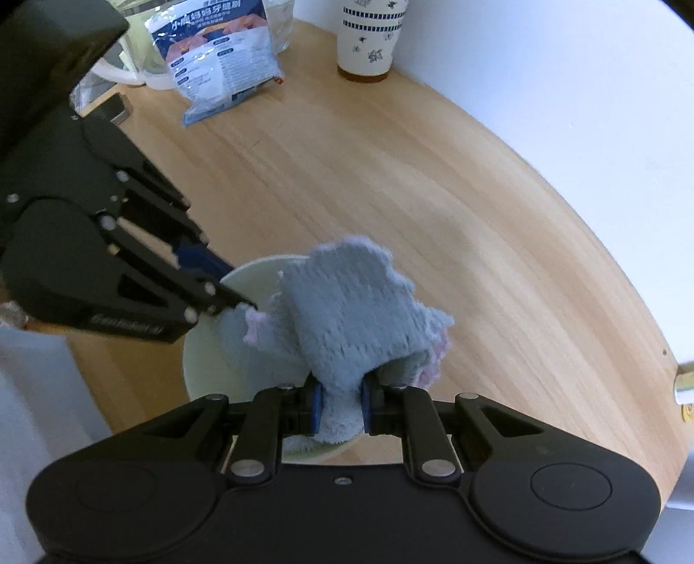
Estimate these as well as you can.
The spot at pixel <541, 165> sits 281 millimetres from the camera.
The camera is separated from the spot at pixel <264, 438> by 67 millimetres.
The segment joining the spot at pixel <541, 165> and the spot at pixel <402, 245> has a length of 199 millimetres.
